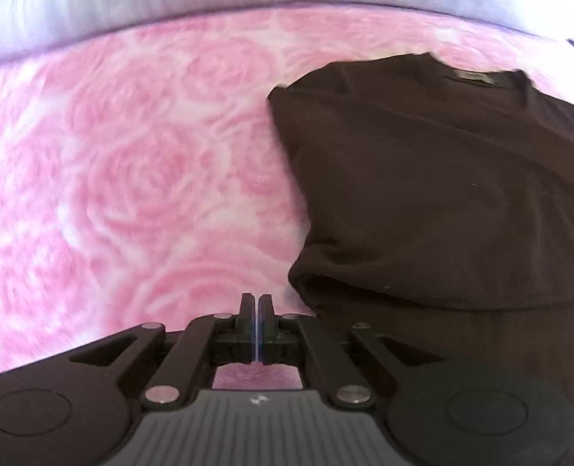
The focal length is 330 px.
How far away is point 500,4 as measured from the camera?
38.5cm

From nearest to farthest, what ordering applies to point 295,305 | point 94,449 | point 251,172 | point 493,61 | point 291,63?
point 94,449, point 295,305, point 251,172, point 291,63, point 493,61

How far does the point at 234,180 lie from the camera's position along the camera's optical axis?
23.0 centimetres

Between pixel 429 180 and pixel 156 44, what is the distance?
326 mm

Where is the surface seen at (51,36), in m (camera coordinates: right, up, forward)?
(-0.334, 0.285, 0.315)

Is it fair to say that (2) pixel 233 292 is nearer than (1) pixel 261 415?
No

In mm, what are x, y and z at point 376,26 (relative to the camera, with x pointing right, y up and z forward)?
(127, 278, 369)

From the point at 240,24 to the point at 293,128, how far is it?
0.694 feet

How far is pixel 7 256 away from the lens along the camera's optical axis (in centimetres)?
17.7

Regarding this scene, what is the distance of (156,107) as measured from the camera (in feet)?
0.86

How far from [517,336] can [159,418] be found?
0.766 ft

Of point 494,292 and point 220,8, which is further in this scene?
point 220,8

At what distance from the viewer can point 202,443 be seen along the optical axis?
0.05 m

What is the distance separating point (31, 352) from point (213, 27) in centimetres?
38.6

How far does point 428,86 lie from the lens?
11.72 inches

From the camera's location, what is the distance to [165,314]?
178 mm

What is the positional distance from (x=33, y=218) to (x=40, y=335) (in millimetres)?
93

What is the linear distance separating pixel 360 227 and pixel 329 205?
0.02 metres

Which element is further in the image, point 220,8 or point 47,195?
point 220,8

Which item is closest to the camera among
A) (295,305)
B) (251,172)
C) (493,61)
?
(295,305)

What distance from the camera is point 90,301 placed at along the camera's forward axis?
17.5 cm

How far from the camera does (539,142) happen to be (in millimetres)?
283

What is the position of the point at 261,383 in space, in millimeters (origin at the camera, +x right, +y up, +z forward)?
(-13, -81, 164)
